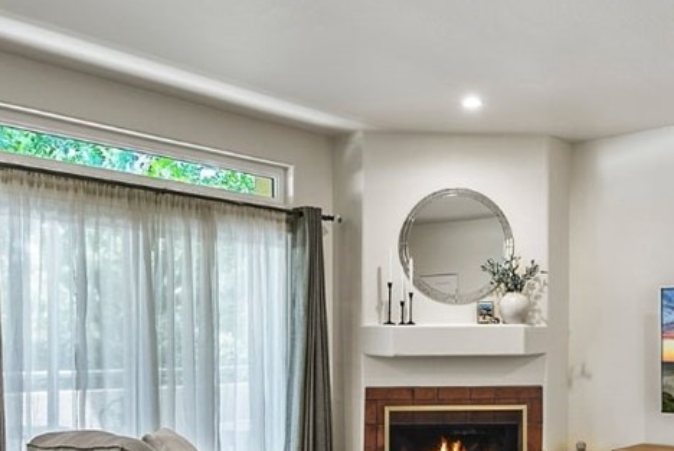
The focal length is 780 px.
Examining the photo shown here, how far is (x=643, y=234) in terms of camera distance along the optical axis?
5.04 meters

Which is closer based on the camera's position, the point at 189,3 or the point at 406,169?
the point at 189,3

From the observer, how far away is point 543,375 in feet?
16.7

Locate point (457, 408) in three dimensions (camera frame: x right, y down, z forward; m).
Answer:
(0.81, 1.22, 5.07)

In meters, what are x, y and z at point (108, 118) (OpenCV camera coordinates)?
(-1.21, -0.56, 4.64)

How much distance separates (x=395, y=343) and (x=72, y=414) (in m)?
1.96

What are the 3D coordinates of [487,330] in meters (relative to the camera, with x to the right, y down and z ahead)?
(1.00, 0.69, 5.03)

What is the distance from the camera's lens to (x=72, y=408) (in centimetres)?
415

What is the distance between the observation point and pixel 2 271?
13.3ft

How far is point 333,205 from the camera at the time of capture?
5679 mm

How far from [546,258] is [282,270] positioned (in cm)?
176

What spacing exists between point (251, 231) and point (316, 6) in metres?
1.95

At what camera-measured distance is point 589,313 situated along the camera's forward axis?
17.3ft

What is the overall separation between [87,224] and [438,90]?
79.1 inches

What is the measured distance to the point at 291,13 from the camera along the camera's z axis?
3571 mm

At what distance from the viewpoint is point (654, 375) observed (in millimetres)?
4827

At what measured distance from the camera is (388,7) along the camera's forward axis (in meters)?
3.44

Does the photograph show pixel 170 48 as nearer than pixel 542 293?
Yes

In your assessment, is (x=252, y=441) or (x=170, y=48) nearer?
(x=170, y=48)

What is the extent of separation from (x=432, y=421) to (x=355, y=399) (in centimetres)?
56

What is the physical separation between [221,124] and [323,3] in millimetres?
1851
